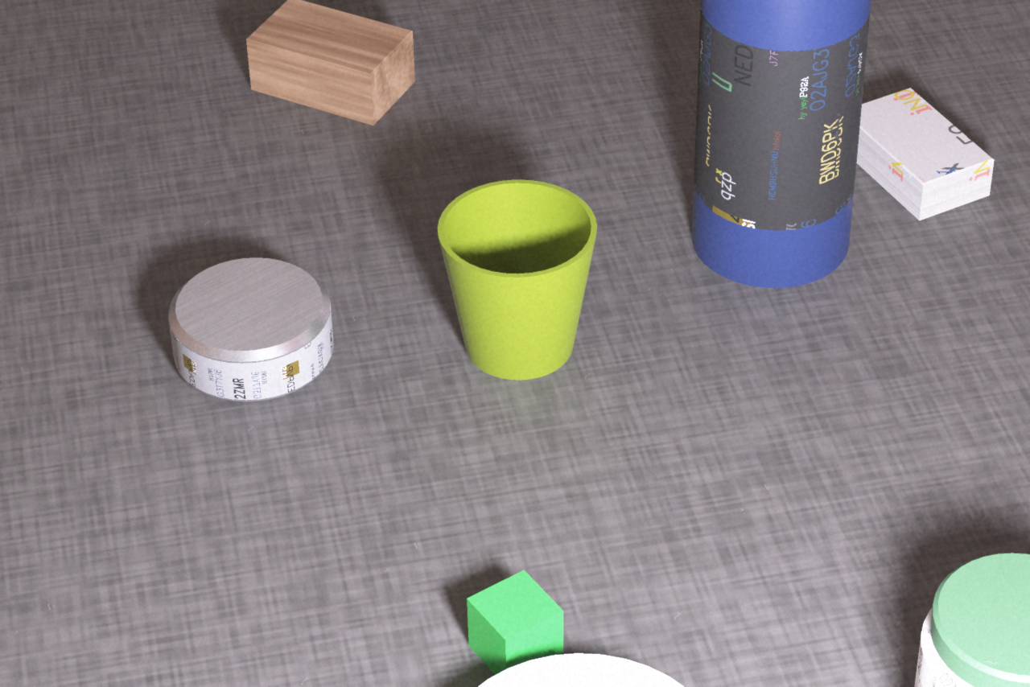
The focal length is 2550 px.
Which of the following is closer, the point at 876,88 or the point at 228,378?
the point at 228,378

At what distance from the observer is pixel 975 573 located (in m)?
1.075

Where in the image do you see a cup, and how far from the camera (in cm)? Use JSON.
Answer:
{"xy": [517, 306], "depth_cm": 129.4}

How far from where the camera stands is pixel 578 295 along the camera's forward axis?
51.75 inches

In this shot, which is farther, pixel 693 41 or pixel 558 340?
pixel 693 41

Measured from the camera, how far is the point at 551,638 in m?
1.173

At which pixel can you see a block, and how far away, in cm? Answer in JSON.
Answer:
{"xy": [331, 60], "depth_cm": 150.2}

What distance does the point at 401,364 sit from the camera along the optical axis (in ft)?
4.425

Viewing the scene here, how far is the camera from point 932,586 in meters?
1.219

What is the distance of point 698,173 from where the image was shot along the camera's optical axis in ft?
4.536

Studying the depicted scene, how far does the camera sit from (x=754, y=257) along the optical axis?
138.1cm

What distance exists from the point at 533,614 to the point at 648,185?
376 mm

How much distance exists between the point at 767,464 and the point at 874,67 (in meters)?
0.365

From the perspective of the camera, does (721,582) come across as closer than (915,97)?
Yes

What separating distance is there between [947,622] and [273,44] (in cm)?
63.5

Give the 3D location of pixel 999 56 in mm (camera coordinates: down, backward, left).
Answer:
(-176, -1561, -297)

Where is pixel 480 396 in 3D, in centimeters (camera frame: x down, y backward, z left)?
(2.8, -132.9, 1.8)

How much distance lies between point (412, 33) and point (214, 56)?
133mm

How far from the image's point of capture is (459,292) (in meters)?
1.308
